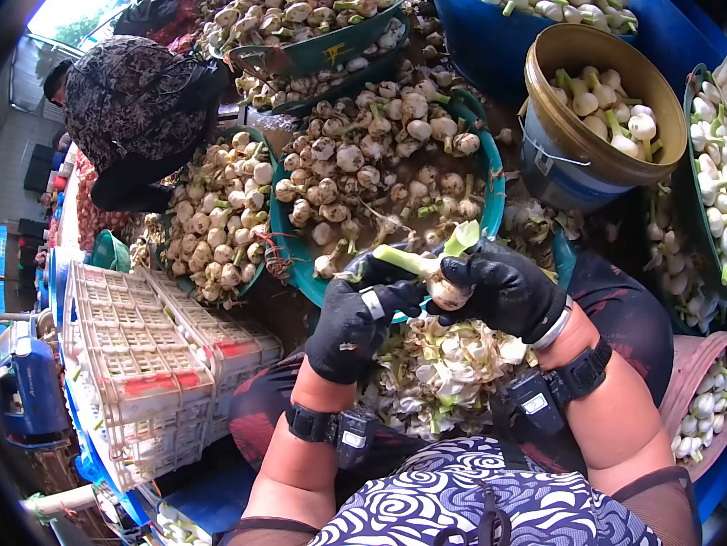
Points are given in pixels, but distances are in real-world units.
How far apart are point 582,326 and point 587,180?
361 millimetres

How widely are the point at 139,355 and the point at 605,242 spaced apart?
3.823 feet

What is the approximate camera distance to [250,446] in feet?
0.999

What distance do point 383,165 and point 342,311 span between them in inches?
18.18

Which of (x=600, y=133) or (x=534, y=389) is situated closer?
(x=534, y=389)

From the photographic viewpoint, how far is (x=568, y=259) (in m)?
0.531

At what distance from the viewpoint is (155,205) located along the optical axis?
97.9 centimetres

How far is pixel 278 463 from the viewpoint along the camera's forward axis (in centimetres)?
24.7

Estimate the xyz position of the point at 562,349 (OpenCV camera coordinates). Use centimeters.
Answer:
(17.1, 6.7, 19.1)

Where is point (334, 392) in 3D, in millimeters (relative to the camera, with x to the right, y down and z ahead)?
(-31, 120, 263)

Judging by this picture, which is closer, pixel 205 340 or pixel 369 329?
pixel 369 329

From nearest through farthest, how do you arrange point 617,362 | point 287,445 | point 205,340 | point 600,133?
1. point 617,362
2. point 287,445
3. point 600,133
4. point 205,340

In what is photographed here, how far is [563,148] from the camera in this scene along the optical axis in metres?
0.332

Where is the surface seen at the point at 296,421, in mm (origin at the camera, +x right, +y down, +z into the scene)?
(-72, 154, 258)

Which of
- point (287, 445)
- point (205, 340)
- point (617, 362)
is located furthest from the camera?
point (205, 340)

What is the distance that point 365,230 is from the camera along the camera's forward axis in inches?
25.53

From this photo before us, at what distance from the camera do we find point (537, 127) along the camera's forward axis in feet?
1.278

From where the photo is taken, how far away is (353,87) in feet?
2.112

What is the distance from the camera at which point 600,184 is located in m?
0.353

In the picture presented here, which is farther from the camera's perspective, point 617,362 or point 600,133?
point 600,133

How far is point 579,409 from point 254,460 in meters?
0.401

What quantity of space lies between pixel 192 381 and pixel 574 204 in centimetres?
93.0

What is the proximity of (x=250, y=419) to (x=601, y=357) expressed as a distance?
0.404 meters
